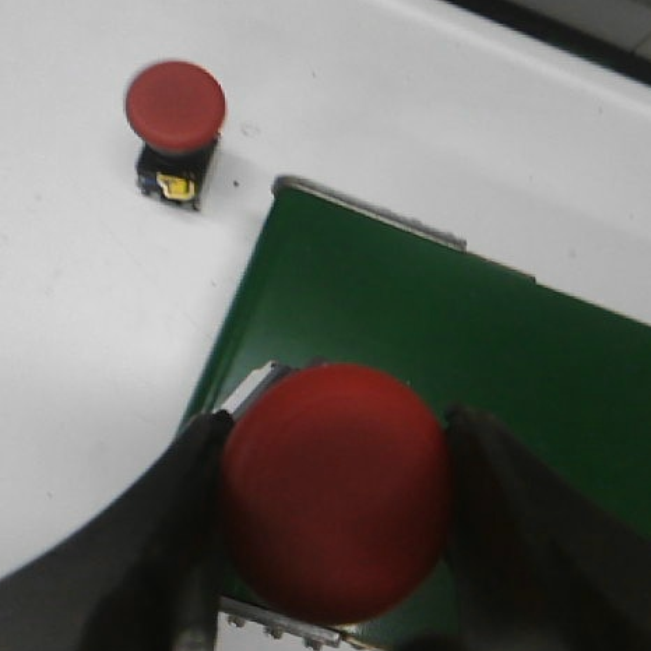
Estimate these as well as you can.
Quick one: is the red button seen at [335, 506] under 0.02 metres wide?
No.
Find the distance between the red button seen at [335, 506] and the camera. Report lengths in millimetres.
Roughly 102 millimetres from the viewpoint.
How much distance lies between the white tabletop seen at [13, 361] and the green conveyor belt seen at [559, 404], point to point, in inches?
It's about 9.2 inches.
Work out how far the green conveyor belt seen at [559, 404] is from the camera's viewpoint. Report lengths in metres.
About 0.273 metres.
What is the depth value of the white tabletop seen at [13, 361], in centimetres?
That's 30.3 centimetres.
